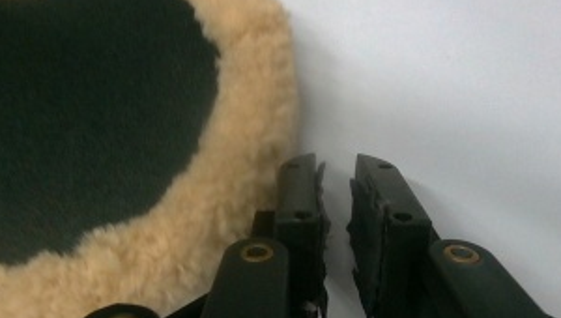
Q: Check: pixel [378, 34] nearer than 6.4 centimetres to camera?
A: No
